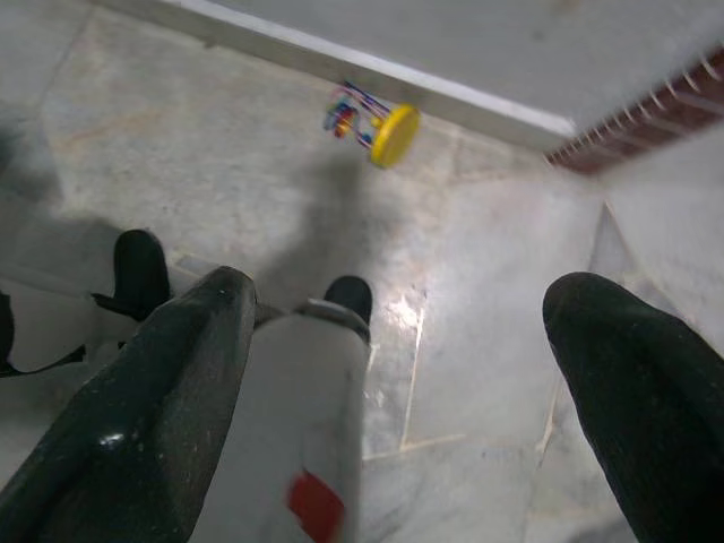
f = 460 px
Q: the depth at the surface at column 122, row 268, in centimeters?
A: 61.6 centimeters.
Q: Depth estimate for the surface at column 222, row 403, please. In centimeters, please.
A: 8.1 centimeters.
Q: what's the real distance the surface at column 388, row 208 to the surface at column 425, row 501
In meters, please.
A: 0.407 meters.
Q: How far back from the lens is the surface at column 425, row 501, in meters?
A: 0.636 meters.
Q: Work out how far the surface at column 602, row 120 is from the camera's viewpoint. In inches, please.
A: 19.2 inches.
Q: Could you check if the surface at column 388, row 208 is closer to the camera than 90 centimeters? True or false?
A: True.
